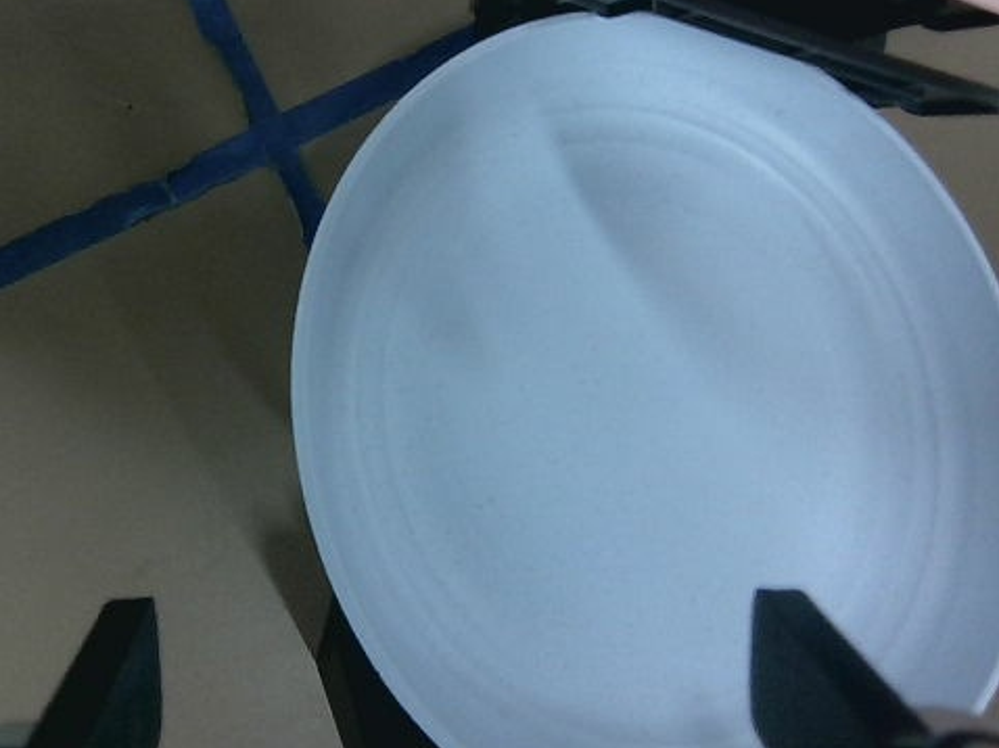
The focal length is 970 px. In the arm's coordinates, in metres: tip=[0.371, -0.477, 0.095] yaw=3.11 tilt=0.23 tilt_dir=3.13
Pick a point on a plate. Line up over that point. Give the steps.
Plate: at (655, 335)
Going straight down, the gripper lands at: (354, 481)
Gap right in the picture ≈ 0.085 m
Gap up in the picture ≈ 0.030 m
Picture right, in the arm's axes = (cos(yaw), sin(yaw)) = (cos(3.11), sin(3.11)) = (-1.000, 0.032)
Picture up, in the arm's axes = (-sin(yaw), cos(yaw)) = (-0.032, -1.000)
Move = gap right × picture right + gap up × picture up = 0.085 × (-1.000, 0.032) + 0.030 × (-0.032, -1.000) = (-0.086, -0.027) m
New position = tip + move = (0.371, -0.477) + (-0.086, -0.027) = (0.285, -0.504) m
Length of the move = √((-0.086)² + (-0.027)²) = 0.090 m
Lined up before moving (within 0.02 m)? 0.090 ≥ 0.02, so no
